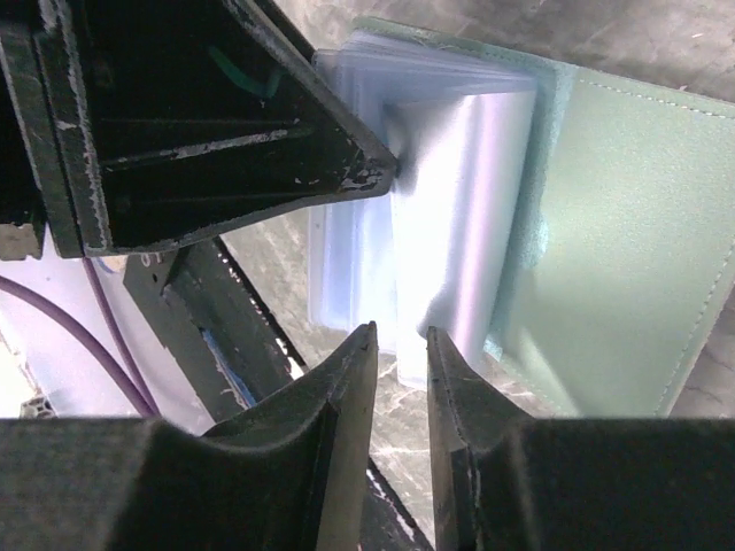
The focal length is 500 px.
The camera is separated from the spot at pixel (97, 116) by 10.4 cm.
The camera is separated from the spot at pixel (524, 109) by 14.3 cm.
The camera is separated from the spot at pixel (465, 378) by 9.9 cm.
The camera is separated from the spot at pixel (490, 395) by 8.9 cm.
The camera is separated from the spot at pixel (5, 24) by 8.0 cm.
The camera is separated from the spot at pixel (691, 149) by 12.5 cm.
